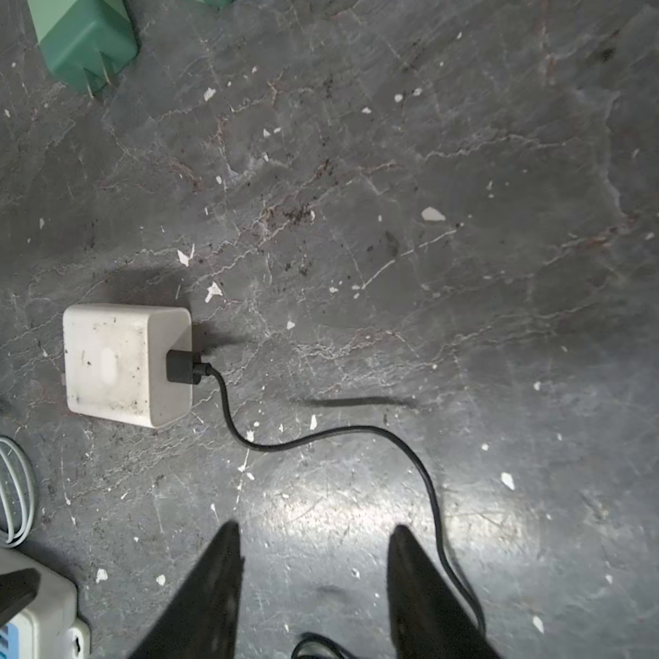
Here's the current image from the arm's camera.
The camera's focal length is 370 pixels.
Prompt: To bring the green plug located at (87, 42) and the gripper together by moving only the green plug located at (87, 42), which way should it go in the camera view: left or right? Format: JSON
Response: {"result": "right"}

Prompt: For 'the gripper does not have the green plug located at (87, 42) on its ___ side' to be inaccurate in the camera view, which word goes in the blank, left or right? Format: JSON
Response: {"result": "left"}

